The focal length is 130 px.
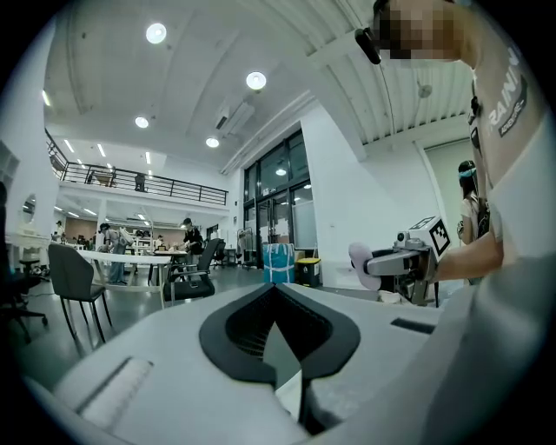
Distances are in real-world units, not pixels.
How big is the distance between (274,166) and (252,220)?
2.267 m

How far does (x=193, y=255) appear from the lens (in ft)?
8.436

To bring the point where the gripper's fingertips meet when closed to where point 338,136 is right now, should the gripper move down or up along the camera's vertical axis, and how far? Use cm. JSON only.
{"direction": "up", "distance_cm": 198.4}

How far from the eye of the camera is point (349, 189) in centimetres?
239.2

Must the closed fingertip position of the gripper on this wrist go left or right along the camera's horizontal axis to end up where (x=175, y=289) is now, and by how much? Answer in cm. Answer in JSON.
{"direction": "left", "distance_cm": 99.4}

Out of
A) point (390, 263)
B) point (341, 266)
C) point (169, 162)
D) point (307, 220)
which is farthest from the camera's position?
point (169, 162)

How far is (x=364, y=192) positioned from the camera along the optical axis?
218.6cm

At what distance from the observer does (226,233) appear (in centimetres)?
593.3

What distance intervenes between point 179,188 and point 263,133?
13.661 feet

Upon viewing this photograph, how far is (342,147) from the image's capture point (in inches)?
98.60

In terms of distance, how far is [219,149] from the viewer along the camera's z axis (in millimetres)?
5495

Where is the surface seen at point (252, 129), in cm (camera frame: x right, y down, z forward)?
(-97.2, -374.0, 471.4)

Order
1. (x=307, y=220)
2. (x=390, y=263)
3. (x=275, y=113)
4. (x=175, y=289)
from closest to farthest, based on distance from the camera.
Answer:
1. (x=390, y=263)
2. (x=175, y=289)
3. (x=307, y=220)
4. (x=275, y=113)

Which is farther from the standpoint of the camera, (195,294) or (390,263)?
(195,294)

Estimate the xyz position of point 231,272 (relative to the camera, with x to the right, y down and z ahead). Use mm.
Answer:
(-1492, 1760, 4098)

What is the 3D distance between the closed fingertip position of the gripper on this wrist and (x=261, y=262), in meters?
4.844

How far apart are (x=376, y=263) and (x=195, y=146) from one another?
7.199m

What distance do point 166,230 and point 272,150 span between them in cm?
718.6

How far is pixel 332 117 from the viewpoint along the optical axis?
1.340 m

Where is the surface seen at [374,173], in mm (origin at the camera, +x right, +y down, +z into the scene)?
(1850, -876, 2045)

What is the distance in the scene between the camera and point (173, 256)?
7.312ft

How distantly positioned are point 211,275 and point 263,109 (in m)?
5.894

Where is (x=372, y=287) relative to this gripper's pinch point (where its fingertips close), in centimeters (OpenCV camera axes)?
(16.6, 6.9, 8.1)

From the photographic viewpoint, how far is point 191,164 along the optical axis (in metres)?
5.295

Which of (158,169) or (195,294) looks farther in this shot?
(158,169)

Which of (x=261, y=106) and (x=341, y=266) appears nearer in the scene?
(x=341, y=266)

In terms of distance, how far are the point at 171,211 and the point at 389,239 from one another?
699.2 centimetres
